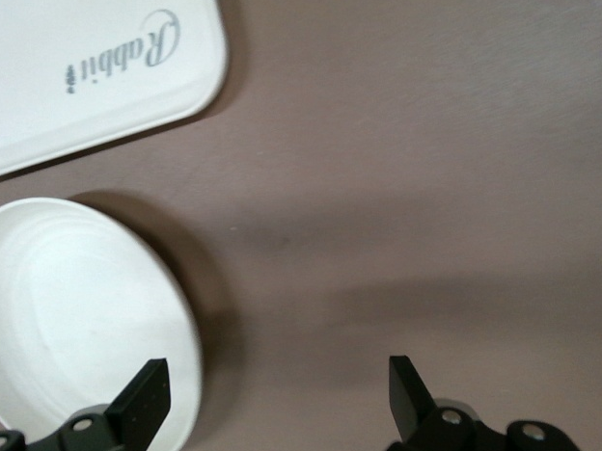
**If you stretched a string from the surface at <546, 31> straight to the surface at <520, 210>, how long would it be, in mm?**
Approximately 79 mm

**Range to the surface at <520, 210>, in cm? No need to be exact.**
Approximately 18 cm

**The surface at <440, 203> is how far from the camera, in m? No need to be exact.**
Approximately 0.19 m

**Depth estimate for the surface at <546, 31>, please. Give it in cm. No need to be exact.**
Approximately 16 cm

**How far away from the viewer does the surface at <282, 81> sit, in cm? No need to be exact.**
Approximately 20 cm

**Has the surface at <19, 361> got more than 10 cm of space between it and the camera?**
Yes

